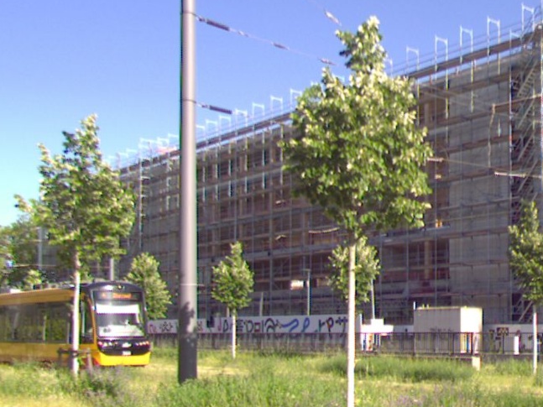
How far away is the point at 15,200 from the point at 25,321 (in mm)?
19271

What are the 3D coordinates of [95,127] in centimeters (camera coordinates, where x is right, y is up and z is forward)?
(-378, 157, 2056)

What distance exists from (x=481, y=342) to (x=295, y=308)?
26.3 metres

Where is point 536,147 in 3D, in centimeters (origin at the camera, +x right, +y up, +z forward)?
(1655, 361, 5131)

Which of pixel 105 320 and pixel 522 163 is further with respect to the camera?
pixel 522 163

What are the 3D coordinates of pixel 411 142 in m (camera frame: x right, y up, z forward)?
(1.95, 0.84, 11.71)

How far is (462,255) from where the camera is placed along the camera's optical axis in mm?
58630

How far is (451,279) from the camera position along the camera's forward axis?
59391mm

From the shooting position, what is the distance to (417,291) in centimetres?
6020

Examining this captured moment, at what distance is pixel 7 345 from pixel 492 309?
30893mm

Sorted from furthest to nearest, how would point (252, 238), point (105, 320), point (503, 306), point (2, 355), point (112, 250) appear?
point (252, 238) > point (503, 306) > point (2, 355) > point (105, 320) > point (112, 250)

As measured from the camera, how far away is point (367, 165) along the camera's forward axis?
36.3 feet

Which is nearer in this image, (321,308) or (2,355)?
(2,355)

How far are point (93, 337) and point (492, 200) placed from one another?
32.4 m

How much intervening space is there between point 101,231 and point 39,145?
7.13ft

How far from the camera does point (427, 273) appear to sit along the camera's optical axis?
61.8 meters

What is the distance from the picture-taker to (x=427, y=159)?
11.8 meters

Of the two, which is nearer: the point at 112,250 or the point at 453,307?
the point at 112,250

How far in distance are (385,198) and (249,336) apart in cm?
4733

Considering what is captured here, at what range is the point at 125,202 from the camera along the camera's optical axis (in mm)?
20235

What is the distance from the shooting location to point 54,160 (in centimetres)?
2026

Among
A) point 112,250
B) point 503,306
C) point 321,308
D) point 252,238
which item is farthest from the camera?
point 252,238

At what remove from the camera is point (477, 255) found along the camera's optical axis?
57.4m
